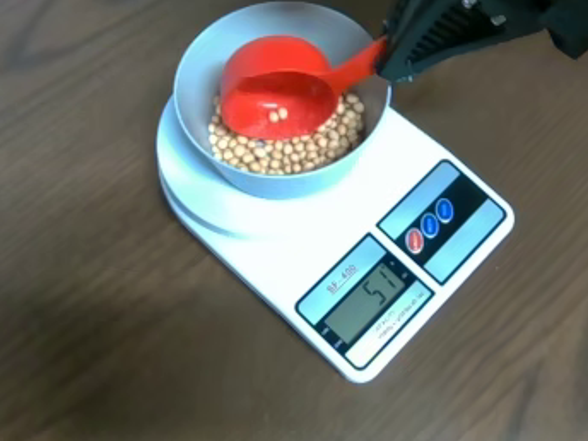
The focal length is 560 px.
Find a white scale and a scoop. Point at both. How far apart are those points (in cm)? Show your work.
White scale: at (356, 257), depth: about 33.9 cm
Scoop: at (279, 79), depth: about 29.2 cm
Offset in the image plane: about 10.0 cm
Depth offset = 33.9 - 29.2 = 4.7 cm
Total distance = sqrt(offset in the image plane^2 + depth offset^2) = sqrt(10.0^2 + 4.7^2) = 11.0 cm
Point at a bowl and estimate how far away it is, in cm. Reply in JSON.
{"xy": [248, 24], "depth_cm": 32.9}
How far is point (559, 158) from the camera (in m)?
0.384
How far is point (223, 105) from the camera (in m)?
0.304
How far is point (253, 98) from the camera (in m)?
0.305
